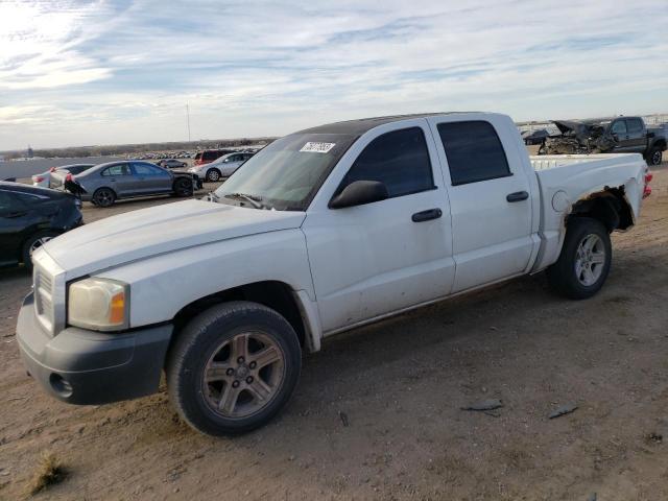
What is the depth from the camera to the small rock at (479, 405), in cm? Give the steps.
Edge pixels: (461, 409), (502, 403)
Physical span parallel to the image plane ≈ 27.7 cm
Apparent span = √((502 − 461)² + (409 − 403)²) = 41 px
Focal length ≈ 550 px
Distance from the camera = focal length × physical span ÷ apparent span = 550 × 27.7 ÷ 41 = 371.6 cm
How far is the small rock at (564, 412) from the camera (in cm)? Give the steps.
Edge pixels: (548, 416), (578, 406)
Physical span parallel to the image plane ≈ 19.9 cm
Apparent span = √((578 − 548)² + (416 − 406)²) = 32 px
Distance from the camera = focal length × physical span ÷ apparent span = 550 × 19.9 ÷ 32 = 342.0 cm
